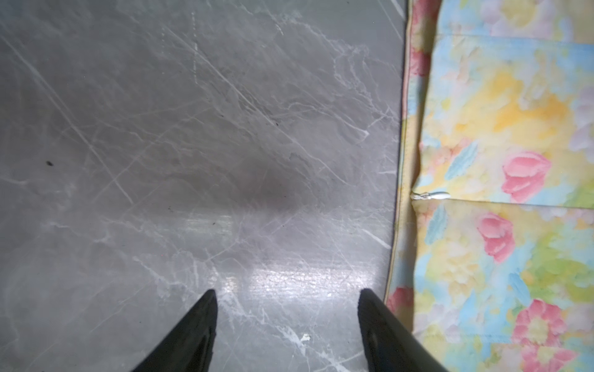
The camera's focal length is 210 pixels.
the depth at the point at 199,16?
a. 201 millimetres
b. 302 millimetres
c. 89 millimetres
d. 133 millimetres

d

If I drew a straight line from the floral skirt at 498,193 to the point at 199,16, how long would it be?
a. 142 millimetres
b. 235 millimetres
c. 649 millimetres
d. 391 millimetres

b

camera to the point at 137,180 distance pls
a. 69 millimetres
b. 141 millimetres

b

What is the depth value of the floral skirt at 498,193?
a. 150 millimetres
b. 85 millimetres
c. 48 millimetres
d. 27 millimetres

a

What's the range from the camera to the point at 450,193?
a. 246 millimetres
b. 92 millimetres
c. 151 millimetres

c

In the actual world, the point at 56,153 is how far from the point at 137,180?
a. 52 millimetres
b. 93 millimetres

a

